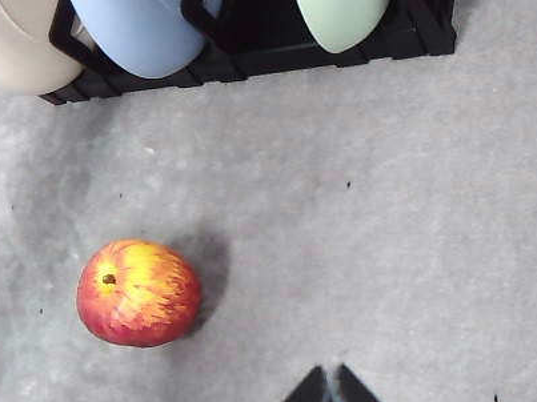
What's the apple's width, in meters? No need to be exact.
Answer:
About 0.08m.
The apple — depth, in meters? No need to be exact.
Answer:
About 0.38m.
